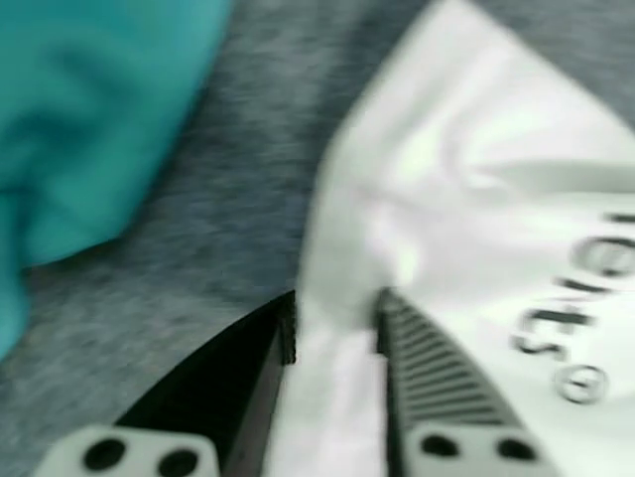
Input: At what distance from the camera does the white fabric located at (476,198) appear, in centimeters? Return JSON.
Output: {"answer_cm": 11.3}
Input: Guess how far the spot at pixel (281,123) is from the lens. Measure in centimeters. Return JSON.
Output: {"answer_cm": 10.4}
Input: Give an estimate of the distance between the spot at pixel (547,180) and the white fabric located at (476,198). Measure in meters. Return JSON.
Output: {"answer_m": 0.018}
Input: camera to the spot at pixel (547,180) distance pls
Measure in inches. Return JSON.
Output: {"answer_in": 4.4}
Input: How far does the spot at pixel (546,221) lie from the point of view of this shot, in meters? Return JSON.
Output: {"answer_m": 0.114}
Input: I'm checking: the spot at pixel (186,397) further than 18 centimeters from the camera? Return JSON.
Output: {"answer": false}
